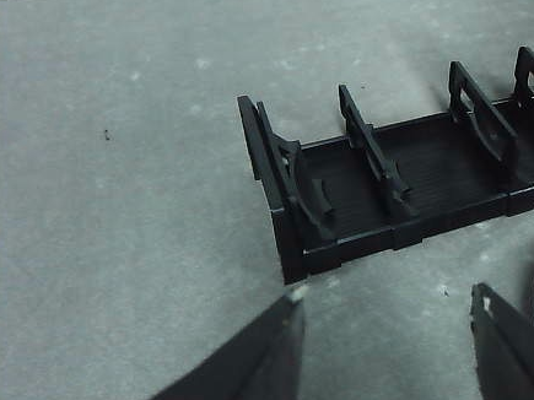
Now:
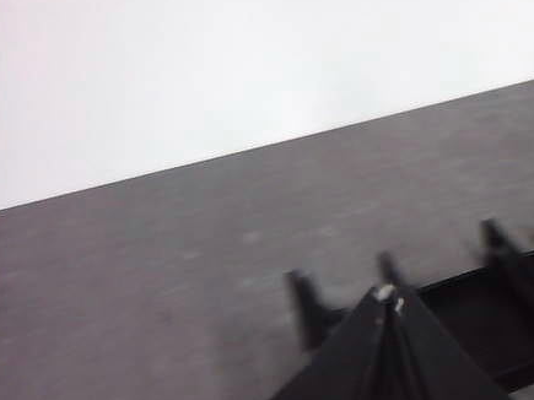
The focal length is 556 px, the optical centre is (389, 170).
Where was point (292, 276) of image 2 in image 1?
[247, 100]
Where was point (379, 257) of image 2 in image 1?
[337, 91]
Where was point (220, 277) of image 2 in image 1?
[167, 102]
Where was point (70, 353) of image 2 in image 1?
[6, 165]
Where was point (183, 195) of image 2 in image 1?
[127, 13]
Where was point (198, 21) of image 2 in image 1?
out of view
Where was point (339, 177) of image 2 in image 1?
[300, 9]
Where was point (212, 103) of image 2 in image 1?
out of view
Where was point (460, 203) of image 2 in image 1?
[427, 47]
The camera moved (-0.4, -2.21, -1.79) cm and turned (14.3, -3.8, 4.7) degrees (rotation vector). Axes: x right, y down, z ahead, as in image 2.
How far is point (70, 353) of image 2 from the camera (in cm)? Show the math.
In image 1: (6, 165)
Lens distortion: small
With the camera's turn undone = (6, 165) rotated by (-14.3, 3.8, -4.7) degrees = (52, 334)
Parallax in y = 334 - 353 = -19 px
Pixels from centre = 334 - 170 = 164 px
Depth = (focal length × move down - pixels from centre × move ahead) / parallax = (556 × (-2.21) - 164 × (-1.79)) / (-19) = (-1228.76 - (-293.56)) / (-19) = -935.2 / (-19) = 49.2 cm
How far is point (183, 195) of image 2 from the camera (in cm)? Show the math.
In image 1: (127, 13)
Lens distortion: small
With the camera's turn undone = (127, 13) rotated by (-14.3, 3.8, -4.7) degrees = (173, 177)
Parallax in y = 177 - 195 = -18 px
Pixels from centre = 177 - 170 = 7 px
Depth = (focal length × move down - pixels from centre × move ahead) / parallax = (556 × (-2.21) - 7 × (-1.79)) / (-18) = (-1228.76 - (-12.53)) / (-18) = -1216.23 / (-18) = 67.6 cm
